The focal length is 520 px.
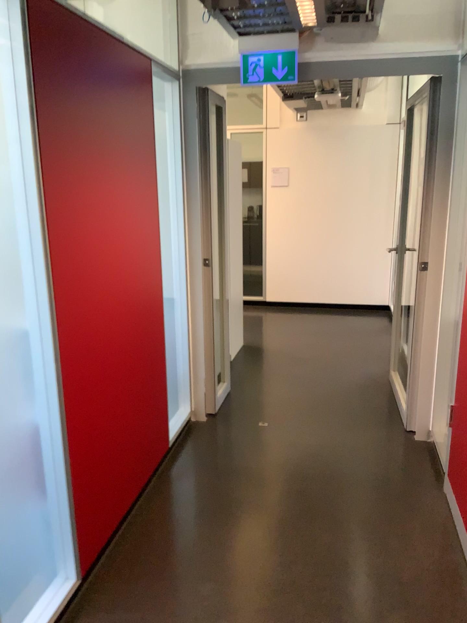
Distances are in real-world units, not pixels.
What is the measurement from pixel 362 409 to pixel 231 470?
1197mm

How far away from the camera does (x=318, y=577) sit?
2.12 meters

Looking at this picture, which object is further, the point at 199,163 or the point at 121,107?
the point at 199,163

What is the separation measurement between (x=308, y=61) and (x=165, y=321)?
5.71 feet

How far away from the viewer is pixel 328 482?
2.78 meters

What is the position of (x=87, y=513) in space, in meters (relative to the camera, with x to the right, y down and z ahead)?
(-0.57, 0.83, 2.06)

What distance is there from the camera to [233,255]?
4.62 meters

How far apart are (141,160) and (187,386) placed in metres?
1.57

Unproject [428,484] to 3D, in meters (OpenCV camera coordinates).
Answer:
(1.03, 0.94, 2.74)

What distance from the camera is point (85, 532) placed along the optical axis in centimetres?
205

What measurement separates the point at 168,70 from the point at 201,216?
86cm

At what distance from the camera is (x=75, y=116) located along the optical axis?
6.11ft

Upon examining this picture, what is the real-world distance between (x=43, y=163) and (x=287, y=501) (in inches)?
76.0

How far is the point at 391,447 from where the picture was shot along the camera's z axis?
10.3ft

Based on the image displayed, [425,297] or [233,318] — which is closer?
[425,297]

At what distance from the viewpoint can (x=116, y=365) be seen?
7.57 ft

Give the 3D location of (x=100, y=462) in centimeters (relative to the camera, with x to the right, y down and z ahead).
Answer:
(-55, 65, 215)

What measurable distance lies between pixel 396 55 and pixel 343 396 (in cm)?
228

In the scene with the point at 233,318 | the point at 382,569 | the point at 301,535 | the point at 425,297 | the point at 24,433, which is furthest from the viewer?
the point at 233,318

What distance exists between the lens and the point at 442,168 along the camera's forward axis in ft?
9.22

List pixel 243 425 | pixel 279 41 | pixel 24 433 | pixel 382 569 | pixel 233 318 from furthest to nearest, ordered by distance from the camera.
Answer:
1. pixel 233 318
2. pixel 243 425
3. pixel 279 41
4. pixel 382 569
5. pixel 24 433

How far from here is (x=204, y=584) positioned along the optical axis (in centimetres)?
209

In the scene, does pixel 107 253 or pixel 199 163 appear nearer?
pixel 107 253
